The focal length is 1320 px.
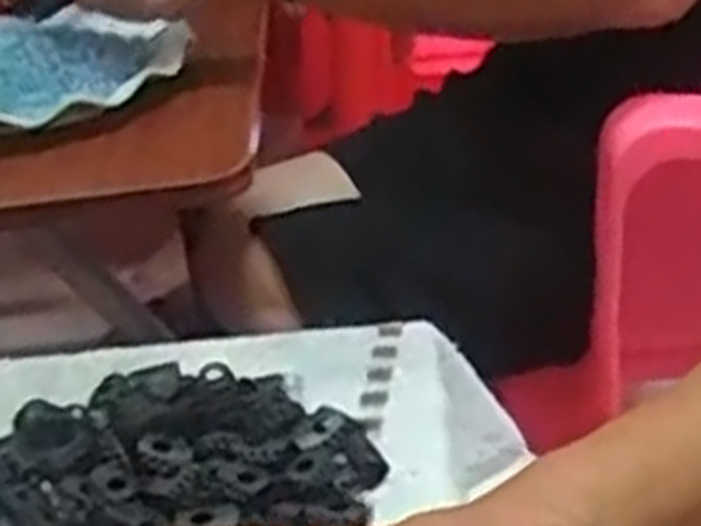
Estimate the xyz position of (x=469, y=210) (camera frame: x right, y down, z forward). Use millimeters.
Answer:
(82, -36, 907)

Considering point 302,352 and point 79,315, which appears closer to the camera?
point 302,352

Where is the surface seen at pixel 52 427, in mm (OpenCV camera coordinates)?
(-118, 65, 527)

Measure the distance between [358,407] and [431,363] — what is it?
48 mm

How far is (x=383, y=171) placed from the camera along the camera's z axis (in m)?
0.911

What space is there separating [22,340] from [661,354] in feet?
3.304

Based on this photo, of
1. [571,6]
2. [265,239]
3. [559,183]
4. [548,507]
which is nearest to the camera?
[548,507]

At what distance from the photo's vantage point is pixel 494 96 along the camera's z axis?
0.936m

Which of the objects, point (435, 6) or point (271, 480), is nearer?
point (271, 480)

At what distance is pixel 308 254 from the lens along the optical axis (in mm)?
848

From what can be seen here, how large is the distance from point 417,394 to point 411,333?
47 millimetres

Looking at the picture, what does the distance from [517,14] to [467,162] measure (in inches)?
7.32

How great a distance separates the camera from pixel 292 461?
48.4cm

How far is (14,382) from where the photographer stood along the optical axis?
58.7 cm

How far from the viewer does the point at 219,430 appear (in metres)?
0.509

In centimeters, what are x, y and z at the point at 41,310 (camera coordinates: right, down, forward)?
(-38.3, 5.8, 165.2)

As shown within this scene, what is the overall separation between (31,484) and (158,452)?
0.049 m

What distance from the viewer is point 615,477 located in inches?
12.74

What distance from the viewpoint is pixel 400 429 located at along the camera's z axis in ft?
1.718

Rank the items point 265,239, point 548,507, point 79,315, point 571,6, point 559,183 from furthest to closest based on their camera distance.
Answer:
1. point 79,315
2. point 559,183
3. point 265,239
4. point 571,6
5. point 548,507

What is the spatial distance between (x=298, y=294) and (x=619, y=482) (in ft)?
1.728

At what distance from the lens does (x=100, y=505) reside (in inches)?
18.61

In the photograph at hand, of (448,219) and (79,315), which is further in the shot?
(79,315)
